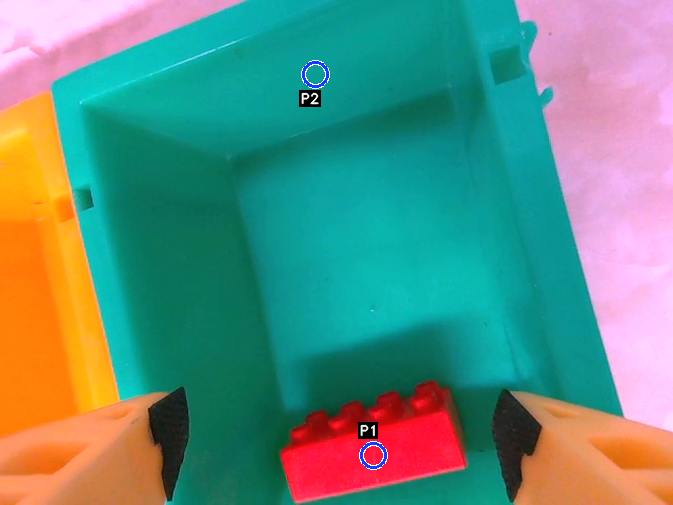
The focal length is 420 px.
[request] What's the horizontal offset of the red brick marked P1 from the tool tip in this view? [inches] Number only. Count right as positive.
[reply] 0.5
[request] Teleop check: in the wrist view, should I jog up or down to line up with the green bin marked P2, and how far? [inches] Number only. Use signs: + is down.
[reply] -2.7
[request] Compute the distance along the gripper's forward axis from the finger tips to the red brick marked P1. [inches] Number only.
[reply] 1.2
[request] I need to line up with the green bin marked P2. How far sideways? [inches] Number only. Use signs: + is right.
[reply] -0.3
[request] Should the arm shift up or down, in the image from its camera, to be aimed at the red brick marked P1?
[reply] down
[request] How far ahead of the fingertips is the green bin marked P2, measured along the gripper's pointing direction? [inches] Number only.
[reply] 2.8
